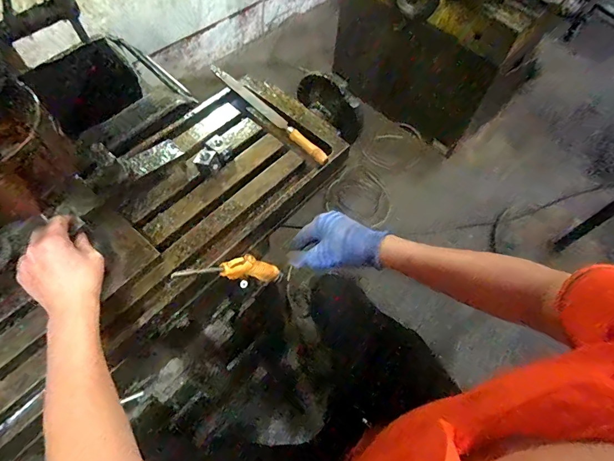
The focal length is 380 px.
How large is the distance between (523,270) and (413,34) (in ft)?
3.520

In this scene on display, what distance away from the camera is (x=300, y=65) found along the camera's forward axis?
226.4 centimetres

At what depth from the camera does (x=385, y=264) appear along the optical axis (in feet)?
1.543

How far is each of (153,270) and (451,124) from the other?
139.0 centimetres

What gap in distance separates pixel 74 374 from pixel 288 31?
7.205 feet

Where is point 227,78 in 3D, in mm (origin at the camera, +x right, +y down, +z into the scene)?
(-141, -270, 674)

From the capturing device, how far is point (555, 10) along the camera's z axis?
1250 mm

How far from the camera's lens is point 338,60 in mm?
1645

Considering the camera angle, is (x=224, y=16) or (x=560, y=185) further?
(x=224, y=16)

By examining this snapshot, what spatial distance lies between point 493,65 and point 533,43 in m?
0.145

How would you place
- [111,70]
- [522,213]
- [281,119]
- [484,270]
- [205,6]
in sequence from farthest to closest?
[205,6] → [522,213] → [111,70] → [281,119] → [484,270]

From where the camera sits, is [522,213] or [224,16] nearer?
[522,213]

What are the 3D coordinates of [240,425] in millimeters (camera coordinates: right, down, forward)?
(-109, 318, 617)

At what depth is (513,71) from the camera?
1390 mm

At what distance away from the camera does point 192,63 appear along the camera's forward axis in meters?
1.885

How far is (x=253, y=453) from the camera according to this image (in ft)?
1.973

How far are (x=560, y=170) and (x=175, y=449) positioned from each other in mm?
1685

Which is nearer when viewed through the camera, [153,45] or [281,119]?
[281,119]

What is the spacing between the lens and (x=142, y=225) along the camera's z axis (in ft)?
1.718

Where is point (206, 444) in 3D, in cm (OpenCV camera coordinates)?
(-15.4, 32.5, 57.7)

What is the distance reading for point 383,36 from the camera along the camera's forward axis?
1.404 meters

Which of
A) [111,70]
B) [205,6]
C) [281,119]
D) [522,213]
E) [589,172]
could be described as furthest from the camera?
[205,6]

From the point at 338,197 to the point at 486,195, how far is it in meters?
0.784
